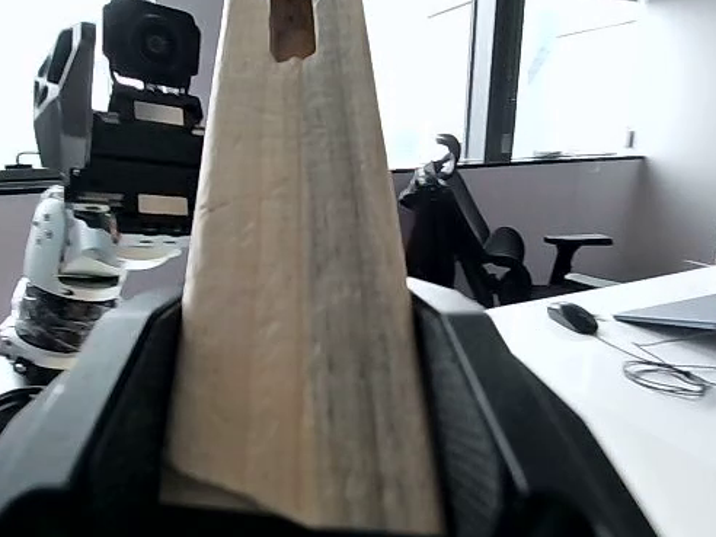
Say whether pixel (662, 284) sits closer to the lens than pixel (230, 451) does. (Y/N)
N.

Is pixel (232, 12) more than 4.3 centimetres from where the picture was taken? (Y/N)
Y.

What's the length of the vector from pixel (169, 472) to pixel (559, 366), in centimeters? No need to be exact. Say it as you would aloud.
Seventy-six centimetres.

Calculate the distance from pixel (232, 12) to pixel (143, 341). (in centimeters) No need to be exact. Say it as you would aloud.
Eight centimetres.

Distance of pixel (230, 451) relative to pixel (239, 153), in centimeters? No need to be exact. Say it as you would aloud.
Six centimetres.

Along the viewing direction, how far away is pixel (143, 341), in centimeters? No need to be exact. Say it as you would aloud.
Seven centimetres.

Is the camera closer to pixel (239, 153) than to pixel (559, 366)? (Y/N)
Y.

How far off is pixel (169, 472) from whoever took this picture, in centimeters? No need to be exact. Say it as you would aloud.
Seven centimetres.

